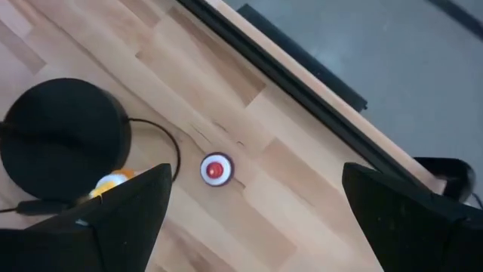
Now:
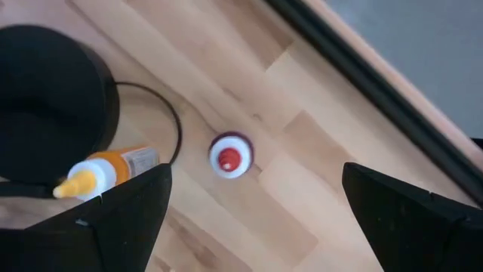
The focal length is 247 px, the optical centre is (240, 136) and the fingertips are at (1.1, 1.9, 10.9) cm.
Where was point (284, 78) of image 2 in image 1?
[261, 113]
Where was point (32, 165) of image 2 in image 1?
[59, 186]
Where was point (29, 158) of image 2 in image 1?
[57, 180]
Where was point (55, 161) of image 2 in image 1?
[78, 181]
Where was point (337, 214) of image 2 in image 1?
[311, 223]
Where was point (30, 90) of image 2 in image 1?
[62, 125]
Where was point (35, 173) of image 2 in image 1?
[61, 192]
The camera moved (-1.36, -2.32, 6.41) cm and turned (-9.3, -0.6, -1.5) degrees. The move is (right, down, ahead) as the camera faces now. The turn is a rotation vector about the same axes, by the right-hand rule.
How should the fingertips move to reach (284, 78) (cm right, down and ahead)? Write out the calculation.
Match in image 1: (261, 113)
Lens distortion: small
Corrected for the turn = (261, 113) rotated by (9.3, 0.6, 1.5) degrees = (265, 72)
Disparity in x = 265 - 284 = -19 px
Pixels from centre = 265 - 240 = 25 px
Depth = (focal length * move right - pixels from centre * move ahead) / disparity = (247 * (-1.36) - 25 * 6.41) / (-19) = (-335.92 - 160.25) / (-19) = -496.17 / (-19) = 26.1 cm
Right of the camera = (x - centre x) * depth / focal length = (284 - 240) * 26.1 / 247 = 4.6 cm
Down from the camera = (y - centre y) * depth / focal length = (78 - 136) * 26.1 / 247 = -6.1 cm
Offset = (right, down, depth) - fingertips = (4.6, -6.1, 26.1) - (1.1, 1.9, 10.9) = (3.5, -8.0, 15.2) cm
Between the fingers? no
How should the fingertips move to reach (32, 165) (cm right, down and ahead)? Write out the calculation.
Match in image 1: (59, 186)
Lens distortion: small
Corrected for the turn = (59, 186) rotated by (9.3, 0.6, 1.5) degrees = (65, 140)
Disparity in x = 65 - 32 = 33 px
Pixels from centre = 65 - 240 = -175 px
Depth = (focal length * move right - pixels from centre * move ahead) / disparity = (247 * (-1.36) - (-175) * 6.41) / 33 = (-335.92 - (-1121.75)) / 33 = 785.83 / 33 = 23.8 cm
Right of the camera ~ -20.3 cm
Down from the camera ~ 2.9 cm
Offset = (right, down, depth) - fingertips = (-20.3, 2.9, 23.8) - (1.1, 1.9, 10.9) = (-21.4, 1.0, 12.9) cm
Between the fingers? no
